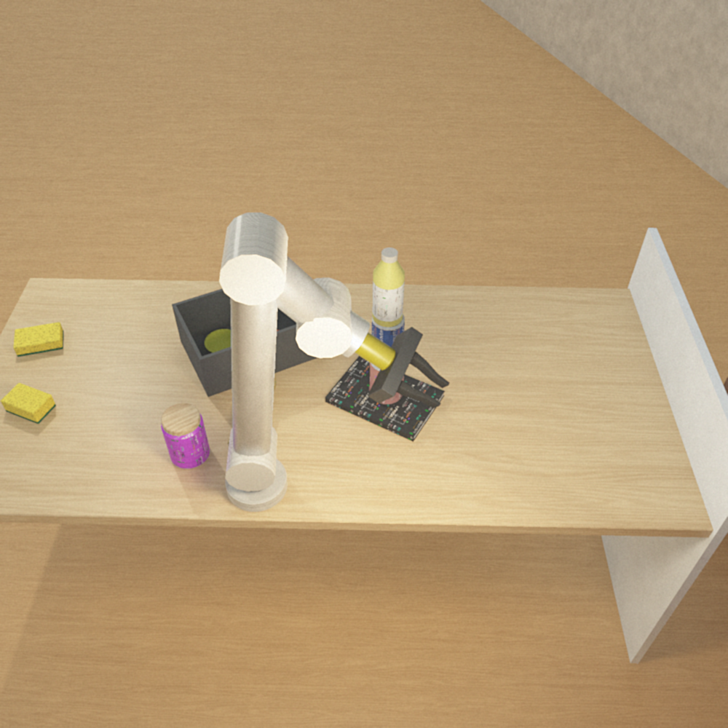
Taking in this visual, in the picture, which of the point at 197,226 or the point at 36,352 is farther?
the point at 197,226

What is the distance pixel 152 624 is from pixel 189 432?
2.491ft

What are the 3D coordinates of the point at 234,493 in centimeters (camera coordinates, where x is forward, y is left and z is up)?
(143.8, 25.3, -25.2)

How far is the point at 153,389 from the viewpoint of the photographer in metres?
1.670

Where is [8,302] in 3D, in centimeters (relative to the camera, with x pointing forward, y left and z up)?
(280.0, 134.8, 23.3)

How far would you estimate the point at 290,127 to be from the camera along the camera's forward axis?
12.241ft

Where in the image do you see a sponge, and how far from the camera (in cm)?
(38, 339), 173.8 cm

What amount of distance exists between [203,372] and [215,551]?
2.302 ft

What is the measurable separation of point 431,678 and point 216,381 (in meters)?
0.913

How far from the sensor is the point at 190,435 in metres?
1.448

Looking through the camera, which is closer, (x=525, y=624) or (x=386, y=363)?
(x=386, y=363)

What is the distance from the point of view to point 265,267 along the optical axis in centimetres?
102.4

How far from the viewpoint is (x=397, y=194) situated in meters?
3.318

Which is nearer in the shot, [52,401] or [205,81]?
[52,401]

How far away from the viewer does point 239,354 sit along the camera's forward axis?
3.852ft

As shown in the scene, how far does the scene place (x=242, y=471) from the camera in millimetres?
1365

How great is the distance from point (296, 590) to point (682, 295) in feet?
4.016

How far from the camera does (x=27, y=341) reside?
1.734 m
